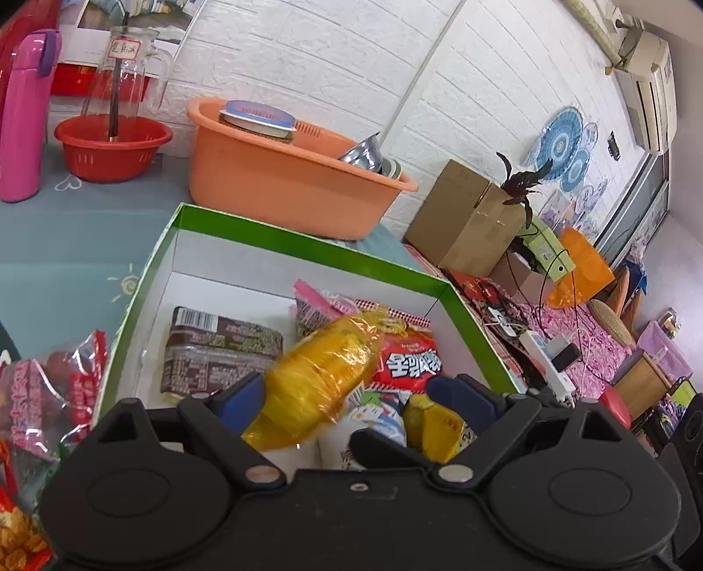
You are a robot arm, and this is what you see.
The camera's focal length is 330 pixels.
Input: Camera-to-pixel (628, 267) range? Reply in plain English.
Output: By my estimate, pixel (628, 267) is 205.9 cm from the camera.
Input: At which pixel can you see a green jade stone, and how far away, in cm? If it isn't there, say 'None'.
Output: None
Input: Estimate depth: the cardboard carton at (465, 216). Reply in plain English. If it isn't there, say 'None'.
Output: The distance between the camera and the cardboard carton at (465, 216) comes out to 71.7 cm.
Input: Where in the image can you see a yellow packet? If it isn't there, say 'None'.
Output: (316, 374)
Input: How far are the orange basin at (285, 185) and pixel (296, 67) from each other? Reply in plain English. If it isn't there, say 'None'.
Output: Straight-line distance, the orange basin at (285, 185) to pixel (296, 67): 29.3 cm.
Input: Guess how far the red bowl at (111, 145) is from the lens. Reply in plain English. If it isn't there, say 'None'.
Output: The distance between the lens and the red bowl at (111, 145) is 27.6 cm.
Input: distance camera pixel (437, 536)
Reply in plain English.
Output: The z-distance from the camera to pixel (437, 536) is 4.1 cm.
